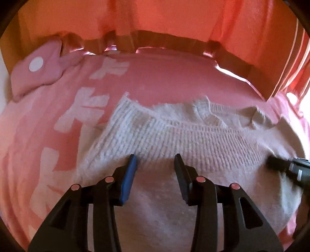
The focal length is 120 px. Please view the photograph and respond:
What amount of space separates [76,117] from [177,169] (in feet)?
0.530

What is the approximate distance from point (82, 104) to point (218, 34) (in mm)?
399

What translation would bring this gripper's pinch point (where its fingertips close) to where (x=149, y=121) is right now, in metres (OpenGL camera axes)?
(-0.004, 0.043, -0.024)

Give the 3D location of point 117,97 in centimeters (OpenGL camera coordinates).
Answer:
(-5.9, 5.1, -19.2)

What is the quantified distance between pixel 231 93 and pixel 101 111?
0.286m

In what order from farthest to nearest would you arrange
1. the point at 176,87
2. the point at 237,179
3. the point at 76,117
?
the point at 176,87
the point at 76,117
the point at 237,179

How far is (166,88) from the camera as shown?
8.61 inches

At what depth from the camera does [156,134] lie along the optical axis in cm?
14.6

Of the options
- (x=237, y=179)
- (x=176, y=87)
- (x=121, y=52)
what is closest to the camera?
(x=237, y=179)

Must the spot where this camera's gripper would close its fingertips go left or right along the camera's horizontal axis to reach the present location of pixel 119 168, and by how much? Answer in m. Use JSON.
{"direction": "left", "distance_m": 0.027}

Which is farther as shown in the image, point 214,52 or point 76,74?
point 214,52

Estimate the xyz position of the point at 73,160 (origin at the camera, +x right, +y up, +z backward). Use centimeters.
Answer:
(-10.1, -4.1, -12.4)

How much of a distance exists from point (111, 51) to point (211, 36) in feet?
1.006

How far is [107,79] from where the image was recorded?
21.9 cm

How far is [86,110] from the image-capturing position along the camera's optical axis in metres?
0.170

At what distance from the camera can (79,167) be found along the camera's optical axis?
0.340ft

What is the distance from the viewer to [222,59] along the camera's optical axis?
291 mm

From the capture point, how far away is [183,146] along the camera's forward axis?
139mm

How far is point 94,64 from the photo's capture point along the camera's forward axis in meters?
0.248

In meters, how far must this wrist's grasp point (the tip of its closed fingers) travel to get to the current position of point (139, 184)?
0.031

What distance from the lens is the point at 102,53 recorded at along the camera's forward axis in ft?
0.933

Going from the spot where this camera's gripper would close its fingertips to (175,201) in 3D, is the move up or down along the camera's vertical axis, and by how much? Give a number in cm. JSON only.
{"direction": "down", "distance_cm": 3.8}

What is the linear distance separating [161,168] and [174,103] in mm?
115

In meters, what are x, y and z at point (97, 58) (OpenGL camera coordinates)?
(-0.151, 0.188, -0.266)

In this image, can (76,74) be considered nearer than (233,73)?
Yes

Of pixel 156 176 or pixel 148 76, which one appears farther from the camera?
pixel 148 76

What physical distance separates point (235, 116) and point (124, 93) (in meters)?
0.202
